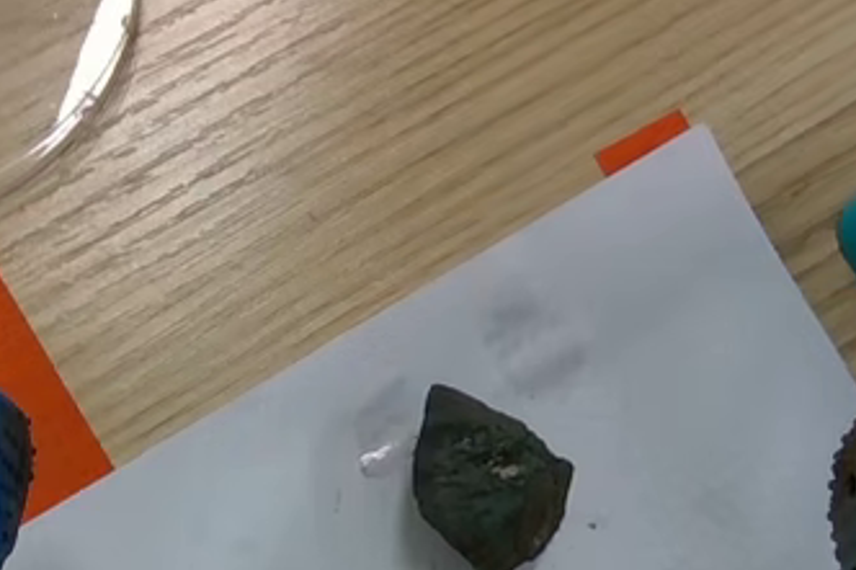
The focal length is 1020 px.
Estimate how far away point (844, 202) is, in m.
0.179
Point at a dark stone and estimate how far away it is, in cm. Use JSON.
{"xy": [493, 486], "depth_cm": 14.3}
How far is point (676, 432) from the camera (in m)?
0.166
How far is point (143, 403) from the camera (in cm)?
15.4
